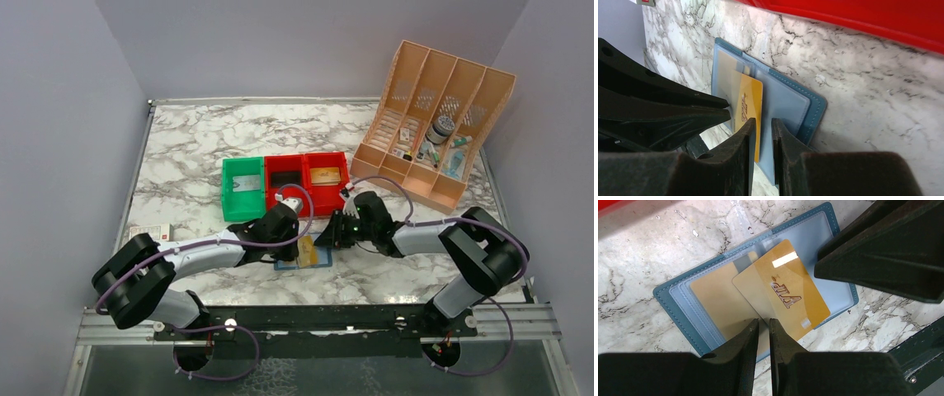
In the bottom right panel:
What's the additional depth of the blue card holder @ <820, 231> compared with the surface at <783, 337>, in centimeters? Format: JSON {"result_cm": 5.5}
Please determine how far apart the gold card @ <781, 296> and the blue card holder @ <820, 231> are. Give it in centimeters. Format: JSON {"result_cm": 6.7}
Figure out whether the surface at <856, 264> or the gold card @ <781, 296> is nearer the camera. Format: JSON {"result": "surface at <856, 264>"}
